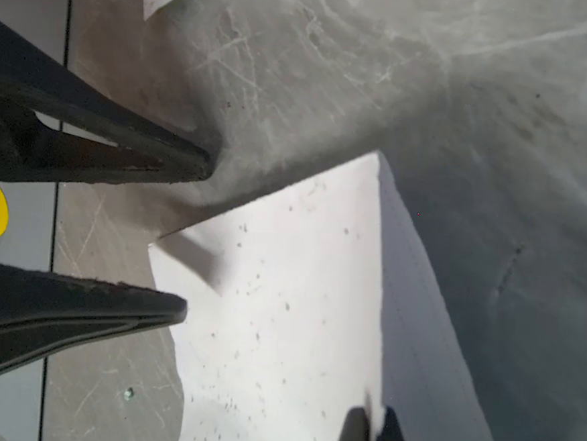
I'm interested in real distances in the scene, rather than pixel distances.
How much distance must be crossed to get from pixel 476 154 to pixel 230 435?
12.5cm

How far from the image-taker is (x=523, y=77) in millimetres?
99

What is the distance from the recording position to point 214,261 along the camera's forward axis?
16.7 cm

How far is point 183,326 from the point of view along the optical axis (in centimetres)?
18.4

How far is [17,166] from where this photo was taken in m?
0.165

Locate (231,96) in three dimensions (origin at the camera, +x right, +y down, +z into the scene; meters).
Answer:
(-0.020, -0.041, 0.160)

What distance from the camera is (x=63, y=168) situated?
6.59 inches

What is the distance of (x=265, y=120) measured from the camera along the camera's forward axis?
15.1 cm

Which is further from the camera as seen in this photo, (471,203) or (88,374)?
(88,374)

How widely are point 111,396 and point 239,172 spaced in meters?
0.121

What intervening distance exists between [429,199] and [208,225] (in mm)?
83

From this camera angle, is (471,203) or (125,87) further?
(125,87)

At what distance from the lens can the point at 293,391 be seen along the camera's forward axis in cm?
14.7

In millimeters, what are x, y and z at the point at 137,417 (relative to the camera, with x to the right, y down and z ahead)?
(-62, 75, 212)

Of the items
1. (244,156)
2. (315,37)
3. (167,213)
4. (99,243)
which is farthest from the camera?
(99,243)

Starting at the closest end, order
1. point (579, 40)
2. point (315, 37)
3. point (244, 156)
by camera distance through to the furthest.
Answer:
point (579, 40) → point (315, 37) → point (244, 156)

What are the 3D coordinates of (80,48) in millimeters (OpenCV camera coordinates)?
(-92, -72, 214)

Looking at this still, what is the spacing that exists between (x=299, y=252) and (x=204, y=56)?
0.077 meters

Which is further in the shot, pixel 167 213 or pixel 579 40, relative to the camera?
pixel 167 213

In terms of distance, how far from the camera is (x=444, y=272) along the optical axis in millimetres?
118

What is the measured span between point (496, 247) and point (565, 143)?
2.9 centimetres

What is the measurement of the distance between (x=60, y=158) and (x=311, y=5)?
9.8 centimetres

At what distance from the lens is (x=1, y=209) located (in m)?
0.264
